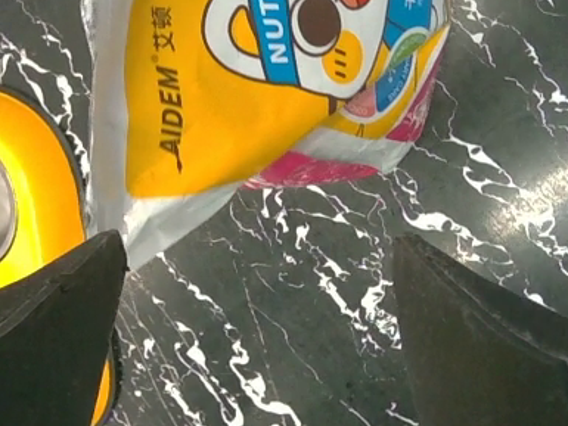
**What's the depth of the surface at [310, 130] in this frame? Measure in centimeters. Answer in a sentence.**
From the viewpoint of this photo, the surface at [310, 130] is 24.8 cm away.

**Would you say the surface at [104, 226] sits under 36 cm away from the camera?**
yep

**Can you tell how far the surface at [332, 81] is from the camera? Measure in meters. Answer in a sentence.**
The surface at [332, 81] sits 0.246 m from the camera.

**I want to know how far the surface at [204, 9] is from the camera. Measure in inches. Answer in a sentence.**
The distance between the lens and the surface at [204, 9] is 8.3 in.

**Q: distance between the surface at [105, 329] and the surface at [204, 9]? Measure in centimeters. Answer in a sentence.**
The real-world distance between the surface at [105, 329] and the surface at [204, 9] is approximately 12.9 cm.

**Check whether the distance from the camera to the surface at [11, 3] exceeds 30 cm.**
yep

